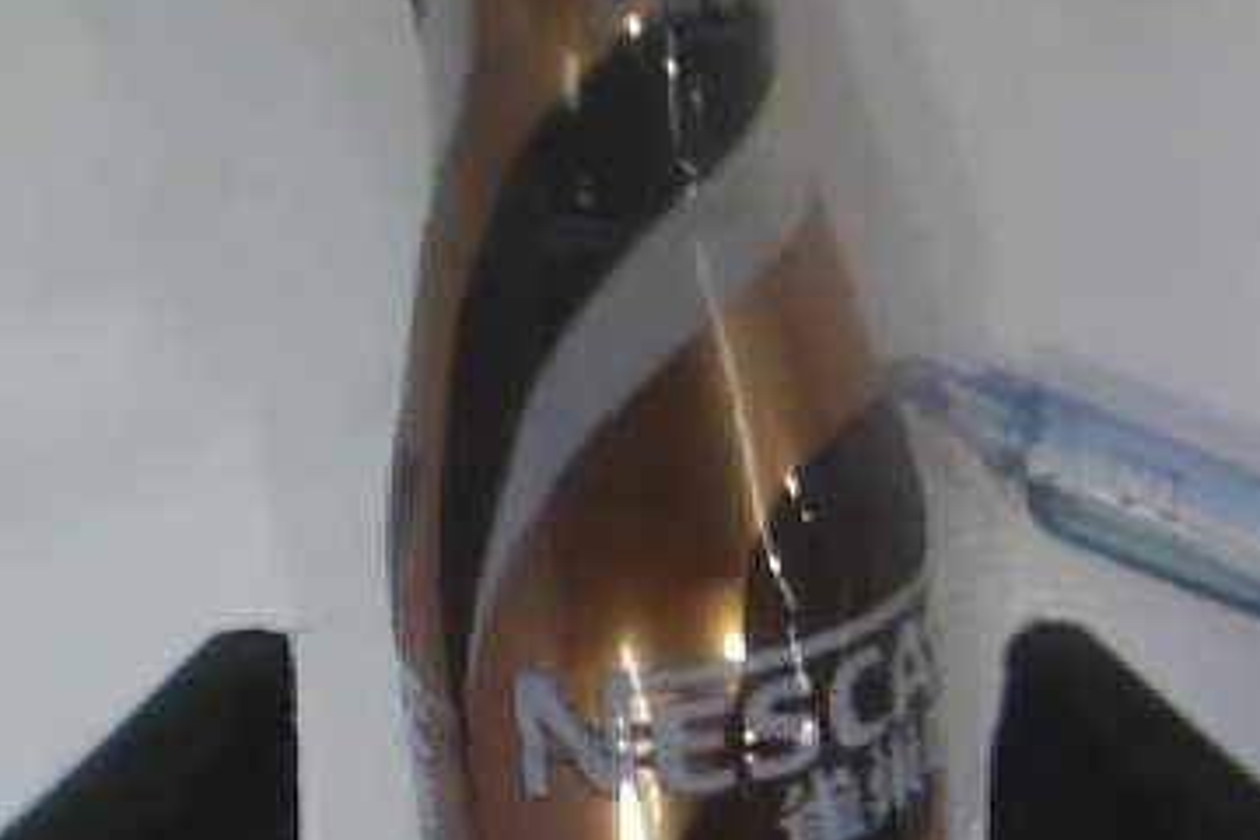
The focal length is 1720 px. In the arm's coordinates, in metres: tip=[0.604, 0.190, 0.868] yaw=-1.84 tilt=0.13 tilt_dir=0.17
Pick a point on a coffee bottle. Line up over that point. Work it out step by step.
Coffee bottle: pixel (666, 568)
Spot straight below the gripper: (664, 556)
Gap right in the picture ≈ 0.000 m
Gap up in the picture ≈ -0.001 m
Picture right, in the arm's axes = (cos(yaw), sin(yaw)) = (cos(-1.84), sin(-1.84)) = (-0.266, -0.964)
Picture up, in the arm's axes = (-sin(yaw), cos(yaw)) = (0.964, -0.266)
Move = gap right × picture right + gap up × picture up = 0.000 × (-0.266, -0.964) + (-0.001) × (0.964, -0.266) = (-0.001, 0.000) m
Target = tip + move = (0.604, 0.190) + (-0.001, 0.000) = (0.603, 0.190) m
Distance to move = √((-0.001)² + 0.000²) = 0.001 m
Lined up to begin with (within 0.02 m)? 0.001 < 0.02, so yes
